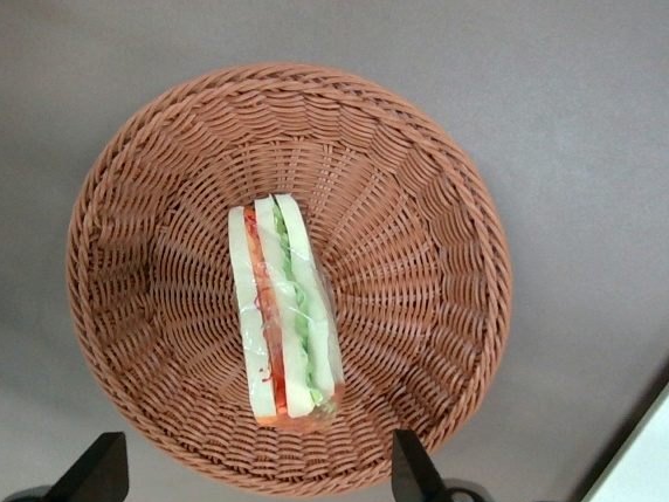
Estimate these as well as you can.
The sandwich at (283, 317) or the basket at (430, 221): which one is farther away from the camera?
Between the basket at (430, 221) and the sandwich at (283, 317), the one that lies farther from the camera is the basket.
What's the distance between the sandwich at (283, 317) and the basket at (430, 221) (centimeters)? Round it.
Going straight from the sandwich at (283, 317) to the basket at (430, 221) covers 13 cm.
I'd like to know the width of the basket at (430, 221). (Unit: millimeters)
From the image, the width of the basket at (430, 221) is estimated at 287 mm.
